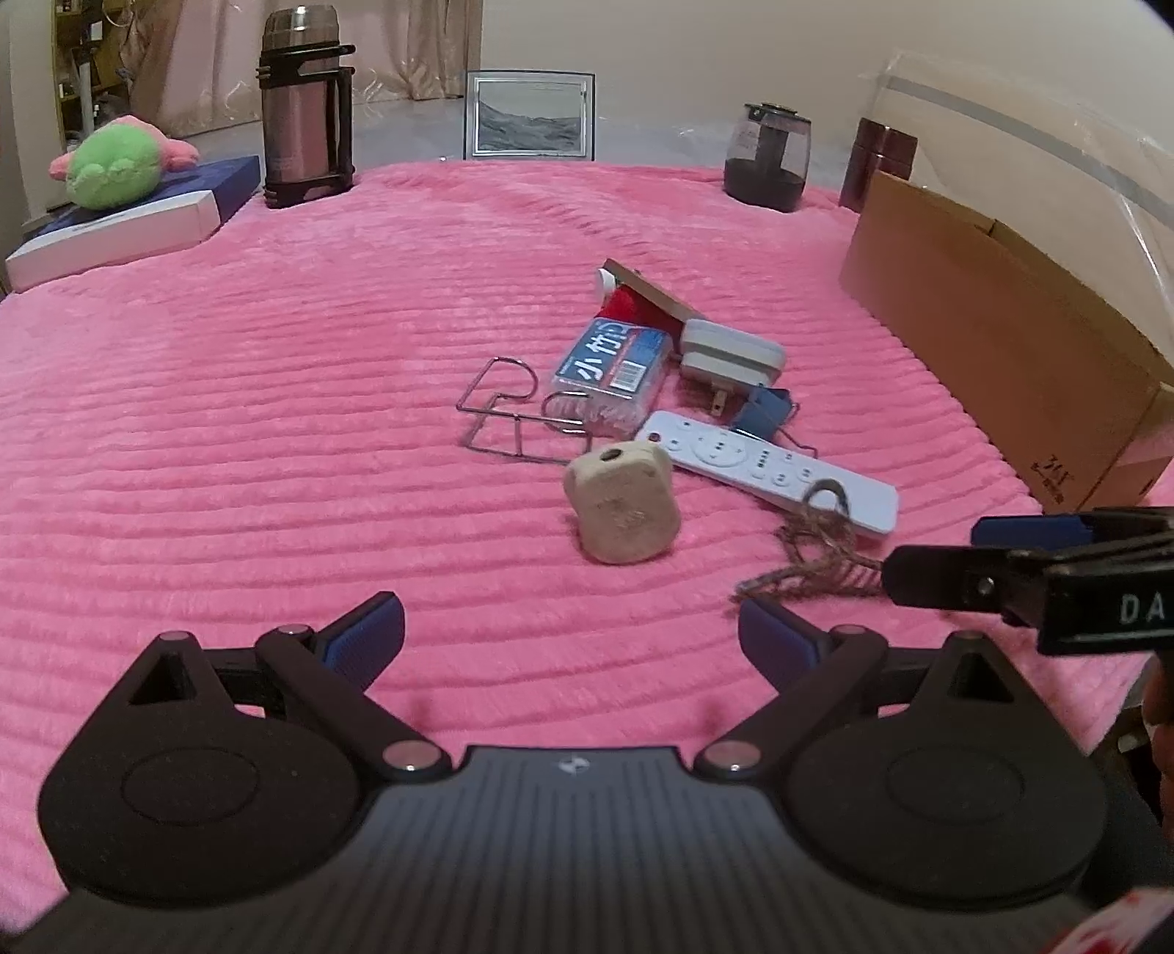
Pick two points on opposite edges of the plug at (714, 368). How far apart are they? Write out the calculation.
Real span ~ 5.2 cm
Endpoints: (682, 359), (769, 385)
Span in the image = sqrt((769 - 682)**2 + (385 - 359)**2) = 91 px
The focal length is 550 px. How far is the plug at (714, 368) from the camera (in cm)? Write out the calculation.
Depth = focal length * real span / span in the image = 550 * 5.2 / 91 = 31.4 cm
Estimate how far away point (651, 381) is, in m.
0.304
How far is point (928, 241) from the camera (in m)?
0.355
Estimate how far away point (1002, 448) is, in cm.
30.8
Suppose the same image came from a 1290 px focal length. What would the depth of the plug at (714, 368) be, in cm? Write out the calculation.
Depth = focal length * real span / span in the image = 1290 * 5.2 / 91 = 73.7 cm
